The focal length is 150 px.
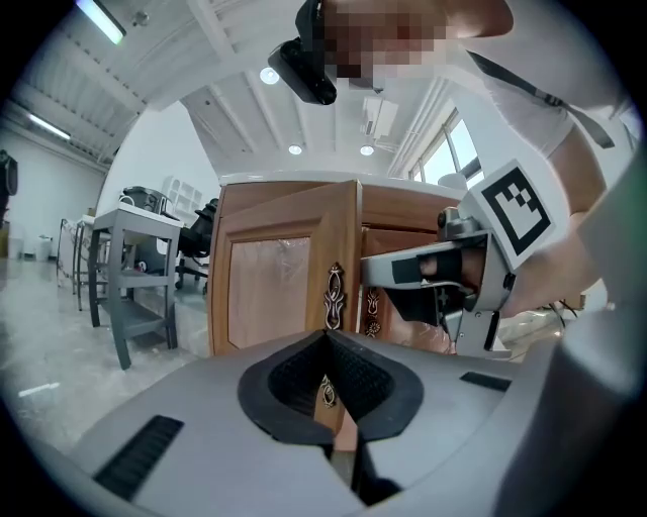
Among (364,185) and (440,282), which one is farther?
(364,185)

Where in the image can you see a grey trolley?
(132, 274)

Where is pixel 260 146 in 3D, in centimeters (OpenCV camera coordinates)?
(-338.8, -591.2, 667.8)

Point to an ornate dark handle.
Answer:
[334,288]

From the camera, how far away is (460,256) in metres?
0.12

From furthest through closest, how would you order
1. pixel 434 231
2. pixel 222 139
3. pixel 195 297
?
1. pixel 222 139
2. pixel 195 297
3. pixel 434 231

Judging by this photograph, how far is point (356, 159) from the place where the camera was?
22.174ft

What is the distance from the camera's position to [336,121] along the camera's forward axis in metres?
5.01

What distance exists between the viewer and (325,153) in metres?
6.85

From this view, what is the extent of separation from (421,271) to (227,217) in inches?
13.31

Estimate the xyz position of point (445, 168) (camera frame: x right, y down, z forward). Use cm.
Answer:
(364.6, -271.6, 347.1)

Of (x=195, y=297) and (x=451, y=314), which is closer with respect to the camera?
(x=451, y=314)

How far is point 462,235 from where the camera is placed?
0.12 meters

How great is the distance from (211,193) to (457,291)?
5465mm

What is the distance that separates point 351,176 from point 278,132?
27.265 ft

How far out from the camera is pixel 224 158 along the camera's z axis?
7.01 m

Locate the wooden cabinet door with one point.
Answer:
(274,294)

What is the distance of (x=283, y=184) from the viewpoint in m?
0.28

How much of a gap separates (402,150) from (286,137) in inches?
210.62

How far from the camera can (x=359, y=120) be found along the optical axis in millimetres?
4798
